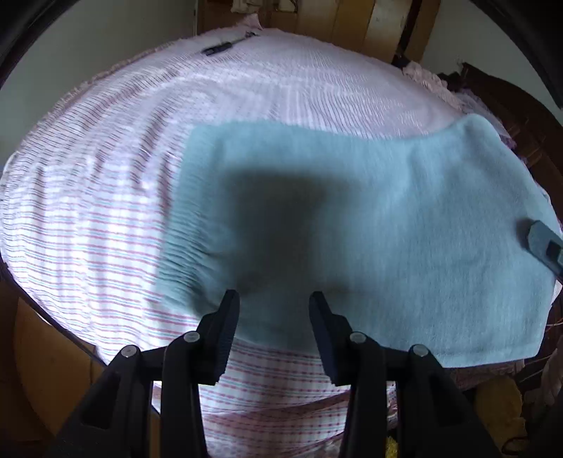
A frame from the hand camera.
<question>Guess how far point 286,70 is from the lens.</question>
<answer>approximately 13 inches</answer>
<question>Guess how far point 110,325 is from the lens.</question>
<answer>approximately 5 inches</answer>
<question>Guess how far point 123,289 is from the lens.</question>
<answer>approximately 5 inches</answer>
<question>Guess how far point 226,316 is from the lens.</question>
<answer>approximately 3 inches</answer>
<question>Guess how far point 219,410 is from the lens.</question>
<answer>approximately 4 inches</answer>
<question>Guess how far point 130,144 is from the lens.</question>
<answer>approximately 6 inches</answer>
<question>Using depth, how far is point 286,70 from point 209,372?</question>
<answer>approximately 18 inches</answer>
